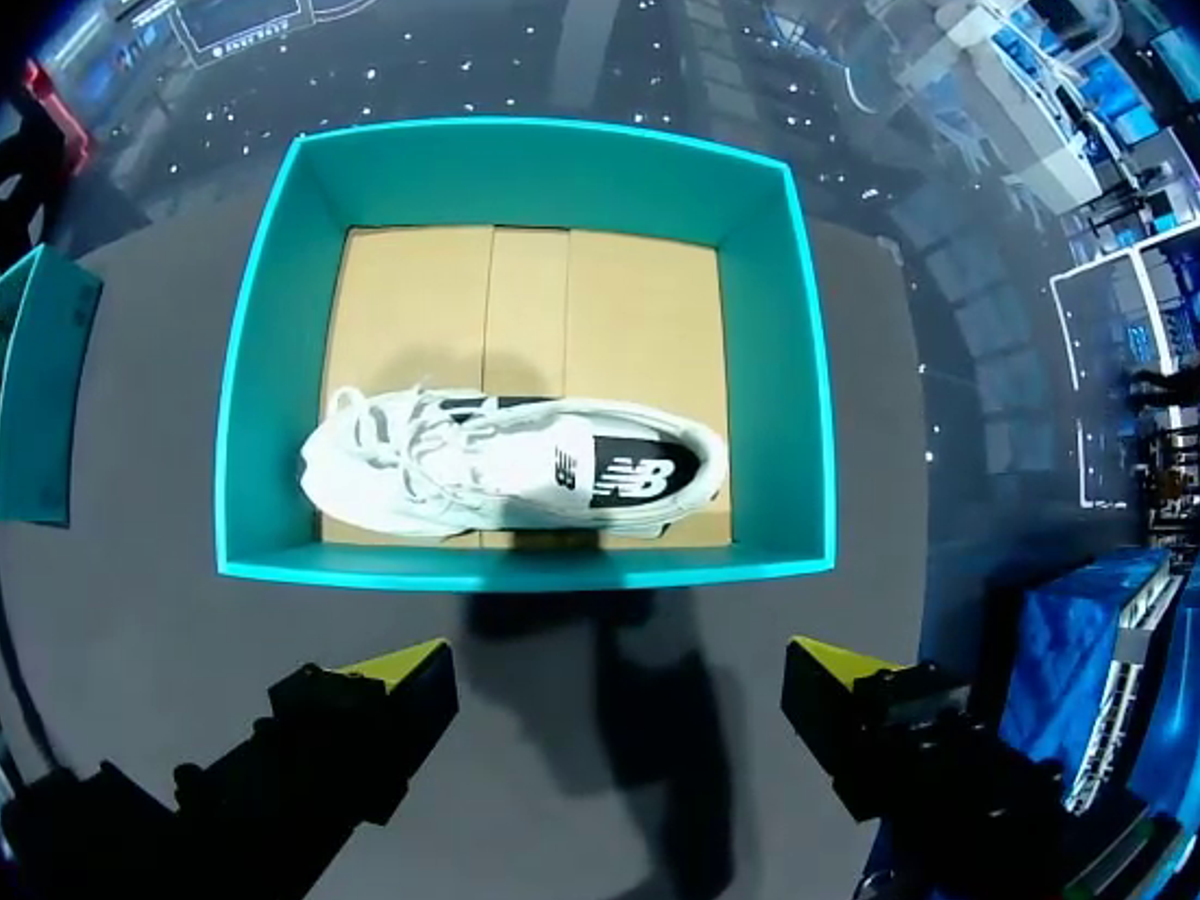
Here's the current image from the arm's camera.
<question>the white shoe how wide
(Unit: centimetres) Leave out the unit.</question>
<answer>7.9</answer>
